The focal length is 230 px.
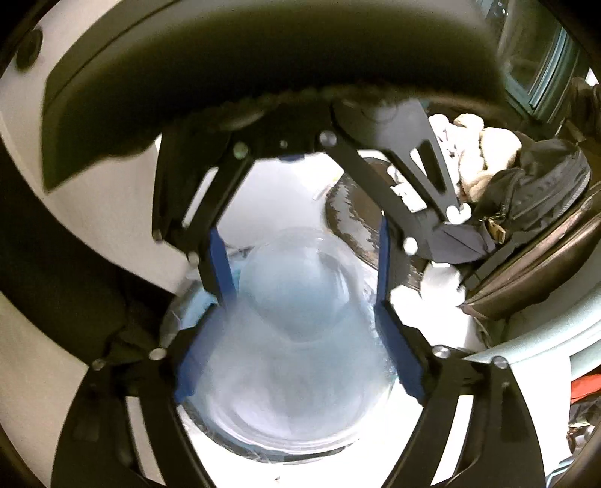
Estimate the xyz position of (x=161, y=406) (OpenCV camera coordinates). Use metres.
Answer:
(-0.039, 0.045, 0.045)

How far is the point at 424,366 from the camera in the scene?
6.5cm

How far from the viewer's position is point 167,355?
0.221 ft

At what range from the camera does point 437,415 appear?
0.042 meters

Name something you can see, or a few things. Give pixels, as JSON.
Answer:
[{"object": "blue bag", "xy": [188, 312]}, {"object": "dark round tabletop", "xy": [357, 225]}, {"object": "black backpack", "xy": [533, 187]}]

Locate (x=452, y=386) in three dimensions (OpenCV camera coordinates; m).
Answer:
(0.048, 0.043, 0.050)

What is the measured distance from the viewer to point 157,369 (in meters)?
0.059

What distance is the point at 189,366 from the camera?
72 millimetres

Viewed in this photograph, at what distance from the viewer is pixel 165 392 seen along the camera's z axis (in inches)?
1.98

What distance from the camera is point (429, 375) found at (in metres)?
0.062

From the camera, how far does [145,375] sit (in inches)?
2.20
